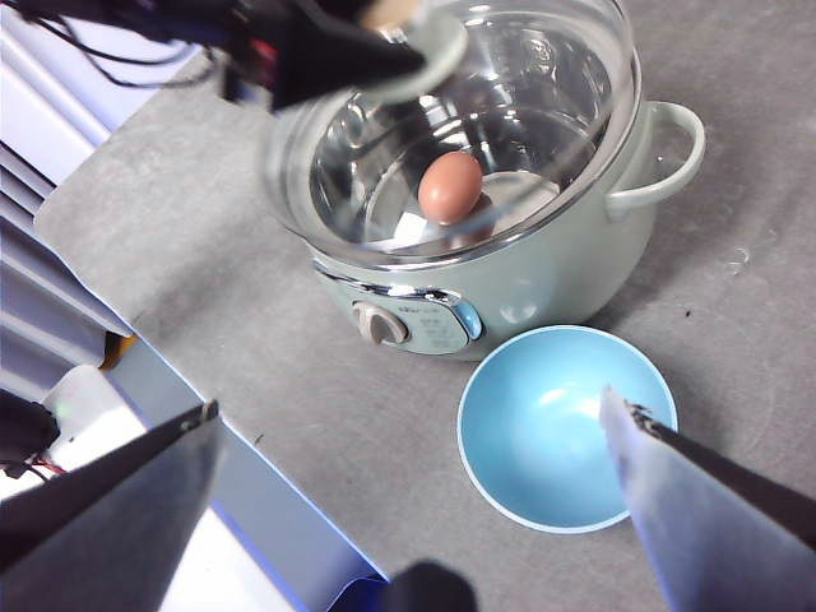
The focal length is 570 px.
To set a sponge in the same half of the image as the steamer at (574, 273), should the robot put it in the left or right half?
right

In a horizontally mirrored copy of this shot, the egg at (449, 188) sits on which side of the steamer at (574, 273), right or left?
right

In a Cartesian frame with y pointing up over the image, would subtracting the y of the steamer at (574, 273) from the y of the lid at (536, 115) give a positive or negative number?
positive

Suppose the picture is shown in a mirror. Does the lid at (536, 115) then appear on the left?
yes

